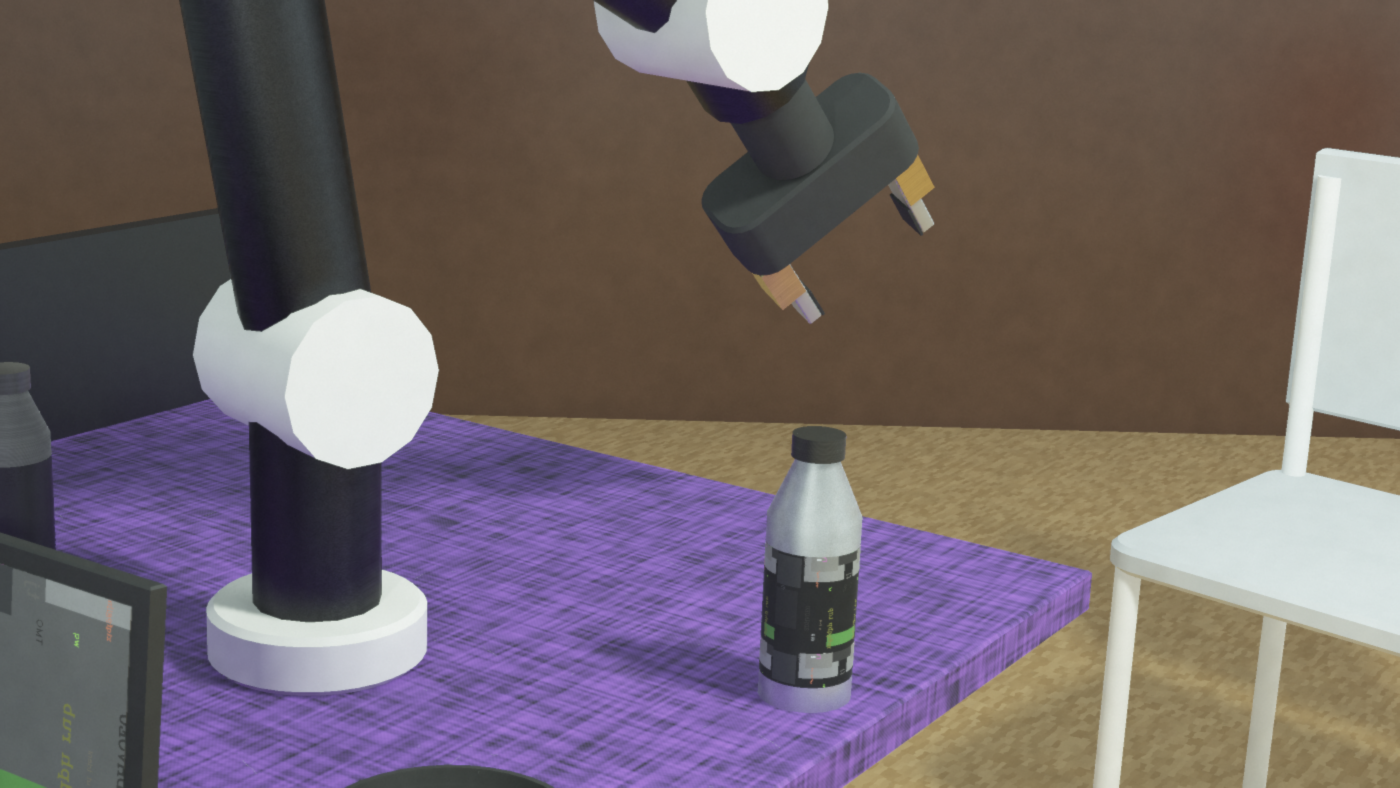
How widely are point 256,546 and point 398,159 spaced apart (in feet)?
9.63

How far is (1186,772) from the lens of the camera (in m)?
2.63

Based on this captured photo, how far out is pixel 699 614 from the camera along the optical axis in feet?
4.09

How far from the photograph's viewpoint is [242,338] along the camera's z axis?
1.08 meters

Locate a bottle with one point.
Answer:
[810, 579]

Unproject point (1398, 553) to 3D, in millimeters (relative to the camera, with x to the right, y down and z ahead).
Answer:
(747, 171, 2116)

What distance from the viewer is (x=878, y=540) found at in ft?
4.58

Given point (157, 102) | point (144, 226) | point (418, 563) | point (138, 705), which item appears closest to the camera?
point (138, 705)

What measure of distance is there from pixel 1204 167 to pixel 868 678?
311.8cm

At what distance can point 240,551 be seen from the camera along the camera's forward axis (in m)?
1.32

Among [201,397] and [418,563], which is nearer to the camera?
[418,563]

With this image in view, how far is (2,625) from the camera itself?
2.468ft

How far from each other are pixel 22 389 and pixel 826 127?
529mm

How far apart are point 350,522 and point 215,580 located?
0.20m

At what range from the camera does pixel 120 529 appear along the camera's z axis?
1.36 metres

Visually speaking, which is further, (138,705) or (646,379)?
(646,379)

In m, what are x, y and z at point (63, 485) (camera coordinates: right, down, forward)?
(-0.464, 0.067, 1.441)

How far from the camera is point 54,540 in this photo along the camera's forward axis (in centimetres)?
125.2
